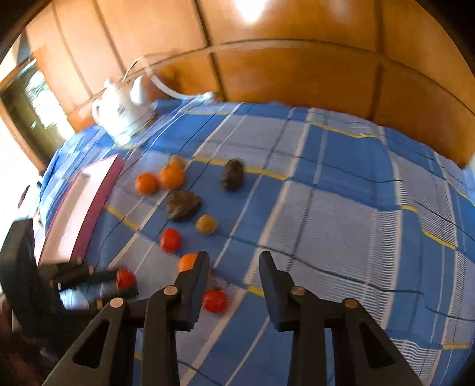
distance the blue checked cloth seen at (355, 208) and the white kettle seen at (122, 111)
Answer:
Approx. 53.3 cm
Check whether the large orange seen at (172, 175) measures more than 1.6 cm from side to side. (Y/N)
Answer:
Y
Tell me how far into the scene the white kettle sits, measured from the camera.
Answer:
Approx. 35.9 cm
